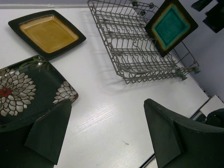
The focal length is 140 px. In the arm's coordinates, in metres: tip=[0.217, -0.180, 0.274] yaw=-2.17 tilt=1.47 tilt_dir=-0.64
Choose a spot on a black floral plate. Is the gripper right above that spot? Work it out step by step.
Black floral plate: at (25, 87)
Where the gripper would land: (75, 143)
Gap right in the image ≈ -0.160 m
Gap up in the image ≈ 0.135 m
Image right, in the arm's axes = (cos(yaw), sin(yaw)) = (cos(-2.17), sin(-2.17)) = (-0.564, -0.826)
Image up, in the arm's axes = (-sin(yaw), cos(yaw)) = (0.826, -0.564)
Move = gap right · image right + gap up · image up = -0.160 · (-0.564, -0.826) + 0.135 · (0.826, -0.564) = (0.202, 0.056) m
Goal = tip + move = (0.217, -0.180) + (0.202, 0.056) = (0.419, -0.124) m
Length of the move = √(0.202² + 0.056²) = 0.210 m
Lined up (within 0.02 m)? 0.210 ≥ 0.02, so no
